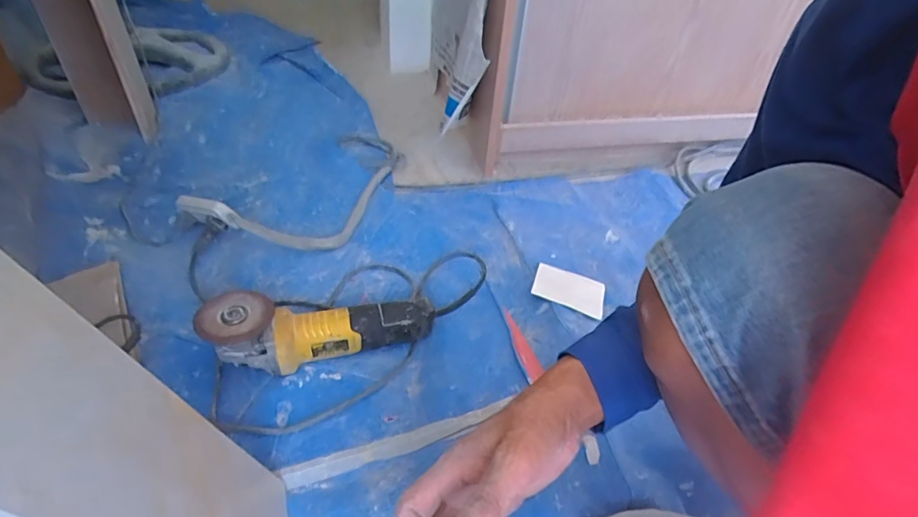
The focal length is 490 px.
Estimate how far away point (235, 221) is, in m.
0.88
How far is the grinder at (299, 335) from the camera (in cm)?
63.2
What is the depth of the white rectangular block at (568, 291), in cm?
78.3
